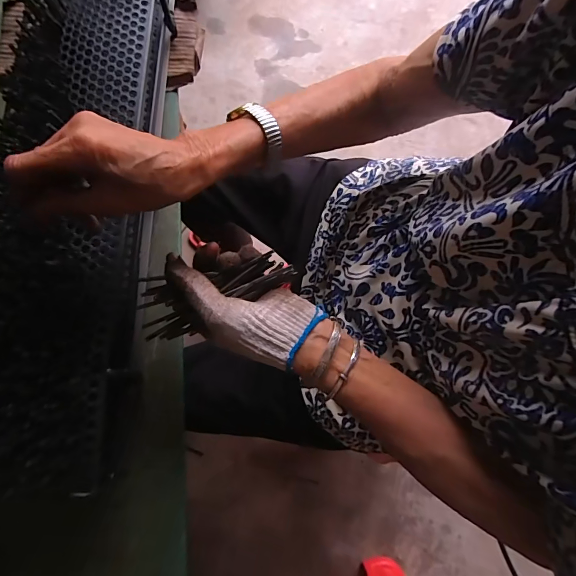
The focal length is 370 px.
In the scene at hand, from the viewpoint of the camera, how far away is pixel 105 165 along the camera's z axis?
228mm

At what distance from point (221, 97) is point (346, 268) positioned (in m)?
0.952

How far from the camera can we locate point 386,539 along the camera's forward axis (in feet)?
3.214

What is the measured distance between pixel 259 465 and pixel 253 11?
4.665 ft

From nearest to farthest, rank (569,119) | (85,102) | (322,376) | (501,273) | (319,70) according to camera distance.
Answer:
(569,119)
(501,273)
(322,376)
(85,102)
(319,70)

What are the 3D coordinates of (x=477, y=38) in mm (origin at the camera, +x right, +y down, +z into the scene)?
(123, -164, 240)

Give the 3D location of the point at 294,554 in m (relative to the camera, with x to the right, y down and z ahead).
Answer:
(0.011, 0.643, 0.946)

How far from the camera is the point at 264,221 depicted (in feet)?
1.772

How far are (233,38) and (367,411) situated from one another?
131.0 cm

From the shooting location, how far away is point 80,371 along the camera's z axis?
0.315 m

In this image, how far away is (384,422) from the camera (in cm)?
29.6

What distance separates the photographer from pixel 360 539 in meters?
0.963

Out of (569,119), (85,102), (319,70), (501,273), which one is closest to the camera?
(569,119)

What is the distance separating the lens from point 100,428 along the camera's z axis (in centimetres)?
32.5

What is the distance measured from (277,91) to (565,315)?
114.9 centimetres

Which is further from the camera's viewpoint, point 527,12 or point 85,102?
point 85,102

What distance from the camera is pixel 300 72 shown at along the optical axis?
116.7cm

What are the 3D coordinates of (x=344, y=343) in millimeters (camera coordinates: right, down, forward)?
(43, 43, 302)

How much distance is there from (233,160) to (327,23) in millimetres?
1236

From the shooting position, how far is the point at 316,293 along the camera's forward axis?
0.475 m

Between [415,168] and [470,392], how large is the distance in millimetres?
264

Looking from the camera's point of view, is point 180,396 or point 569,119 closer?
point 569,119

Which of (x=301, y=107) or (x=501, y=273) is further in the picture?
(x=301, y=107)
